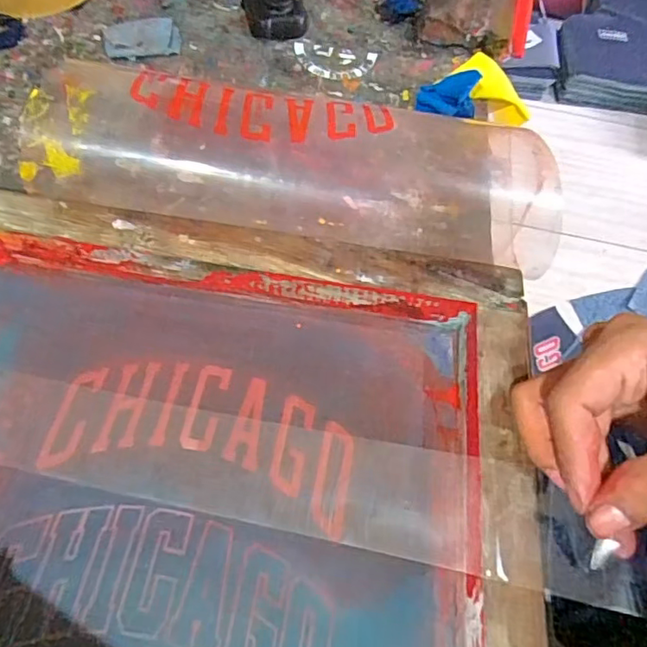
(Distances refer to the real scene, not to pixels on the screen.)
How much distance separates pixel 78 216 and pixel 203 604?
0.22 m

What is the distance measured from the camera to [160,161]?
1.072ft

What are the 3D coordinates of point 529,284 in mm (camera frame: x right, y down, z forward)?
(428, -90, 1182)

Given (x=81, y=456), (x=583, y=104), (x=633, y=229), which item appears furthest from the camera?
(x=583, y=104)

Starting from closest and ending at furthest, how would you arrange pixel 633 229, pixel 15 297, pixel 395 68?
pixel 15 297
pixel 395 68
pixel 633 229

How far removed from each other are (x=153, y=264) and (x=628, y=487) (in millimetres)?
258

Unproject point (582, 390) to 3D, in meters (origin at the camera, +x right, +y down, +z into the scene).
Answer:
(0.110, 0.026, 0.250)

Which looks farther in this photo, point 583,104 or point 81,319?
point 583,104

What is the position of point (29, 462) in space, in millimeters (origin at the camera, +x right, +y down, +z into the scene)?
(-154, 70, 299)

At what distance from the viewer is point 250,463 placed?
0.31 m

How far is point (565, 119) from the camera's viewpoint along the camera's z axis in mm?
1472

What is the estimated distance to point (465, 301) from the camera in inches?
12.67

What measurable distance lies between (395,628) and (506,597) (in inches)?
2.23

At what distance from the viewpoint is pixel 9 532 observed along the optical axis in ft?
0.94

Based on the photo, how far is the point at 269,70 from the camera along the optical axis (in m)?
0.45

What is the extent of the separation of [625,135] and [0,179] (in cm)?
157.0

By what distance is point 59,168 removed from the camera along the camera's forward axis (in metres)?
0.31

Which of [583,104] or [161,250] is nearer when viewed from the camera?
[161,250]

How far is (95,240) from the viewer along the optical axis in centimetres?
31.8

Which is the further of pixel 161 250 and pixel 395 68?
pixel 395 68

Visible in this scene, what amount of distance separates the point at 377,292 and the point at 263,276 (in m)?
0.07

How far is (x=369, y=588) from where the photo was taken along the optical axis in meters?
0.29

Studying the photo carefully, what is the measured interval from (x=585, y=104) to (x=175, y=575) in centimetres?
160.2
